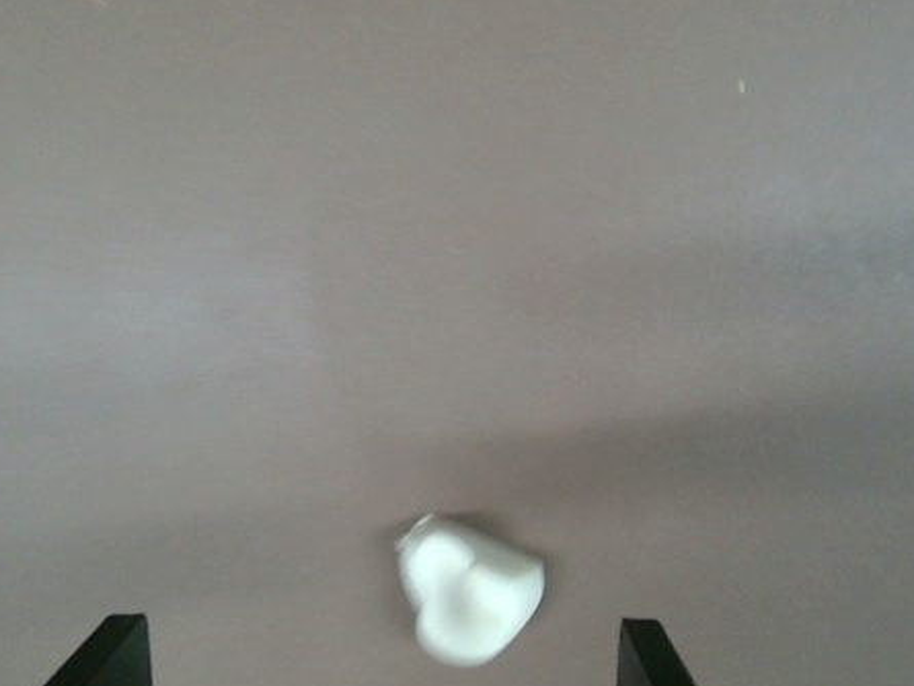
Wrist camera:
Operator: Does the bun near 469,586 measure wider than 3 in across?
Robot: No.
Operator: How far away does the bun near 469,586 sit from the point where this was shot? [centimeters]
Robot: 32.3 cm.
